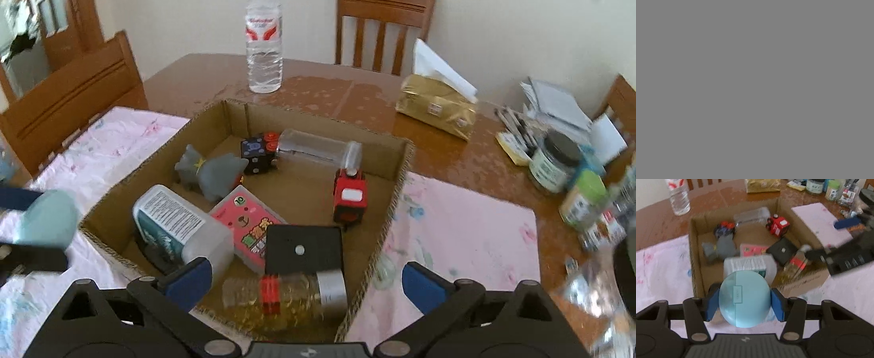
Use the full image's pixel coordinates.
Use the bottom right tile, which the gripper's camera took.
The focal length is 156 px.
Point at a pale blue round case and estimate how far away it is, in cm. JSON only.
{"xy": [744, 298], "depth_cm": 12.9}
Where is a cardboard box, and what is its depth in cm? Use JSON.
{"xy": [694, 259], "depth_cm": 28.6}
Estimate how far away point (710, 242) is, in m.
0.389
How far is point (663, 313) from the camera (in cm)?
7.6
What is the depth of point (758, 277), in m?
0.144
